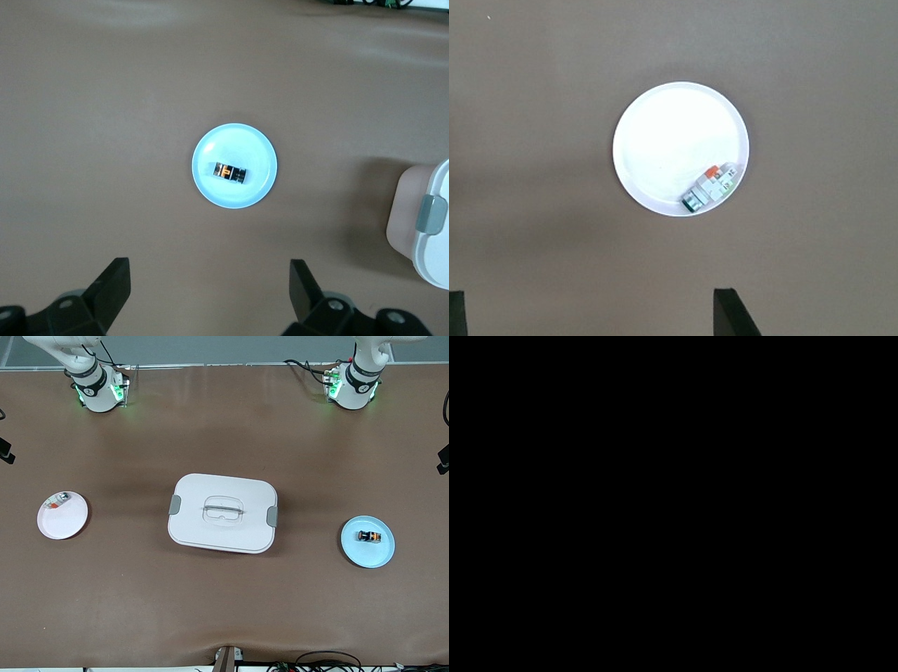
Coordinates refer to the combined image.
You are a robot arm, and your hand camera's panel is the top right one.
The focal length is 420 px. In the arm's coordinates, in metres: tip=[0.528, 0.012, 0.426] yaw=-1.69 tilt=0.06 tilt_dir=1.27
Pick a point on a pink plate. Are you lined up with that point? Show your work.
Pink plate: pixel (670, 137)
Going straight down, the gripper lands at: (626, 155)
Error right in the picture ≈ 0.062 m
Error up in the picture ≈ 0.023 m
Picture right, in the arm's axes = (cos(yaw), sin(yaw)) = (cos(-1.69), sin(-1.69)) = (-0.119, -0.993)
Picture up, in the arm's axes = (-sin(yaw), cos(yaw)) = (0.993, -0.119)
Move = error right × picture right + error up × picture up = 0.062 × (-0.119, -0.993) + 0.023 × (0.993, -0.119) = (0.015, -0.064) m
New position = tip + move = (0.528, 0.012) + (0.015, -0.064) = (0.543, -0.052) m
Length of the move = √(0.015² + (-0.064)²) = 0.066 m
Lined up (within 0.02 m)? 0.066 ≥ 0.02, so no
